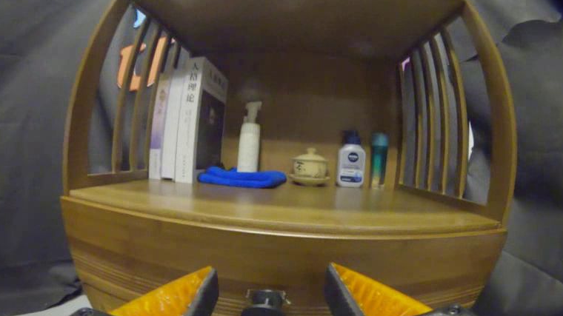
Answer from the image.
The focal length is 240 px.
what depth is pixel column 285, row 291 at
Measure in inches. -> 7 inches
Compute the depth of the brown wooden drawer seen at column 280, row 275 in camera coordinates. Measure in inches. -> 7 inches
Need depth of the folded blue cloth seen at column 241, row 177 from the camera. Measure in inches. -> 16 inches
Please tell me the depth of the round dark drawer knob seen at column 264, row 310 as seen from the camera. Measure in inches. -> 5 inches
